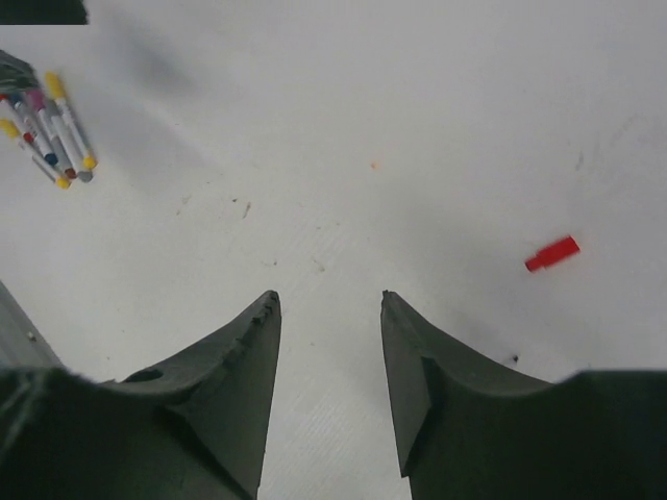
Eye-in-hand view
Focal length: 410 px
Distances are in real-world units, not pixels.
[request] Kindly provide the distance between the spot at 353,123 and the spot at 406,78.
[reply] About 5.7 centimetres
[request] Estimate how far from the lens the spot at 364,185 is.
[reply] About 33.2 centimetres
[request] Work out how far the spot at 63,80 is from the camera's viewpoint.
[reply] About 46.1 centimetres
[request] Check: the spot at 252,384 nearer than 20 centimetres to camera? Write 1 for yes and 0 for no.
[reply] 1
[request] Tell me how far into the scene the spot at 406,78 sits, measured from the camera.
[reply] About 33.7 centimetres
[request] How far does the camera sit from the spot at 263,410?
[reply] About 11.8 centimetres
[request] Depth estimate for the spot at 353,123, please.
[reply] About 34.4 centimetres
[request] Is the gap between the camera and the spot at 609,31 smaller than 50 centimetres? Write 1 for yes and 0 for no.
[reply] 1
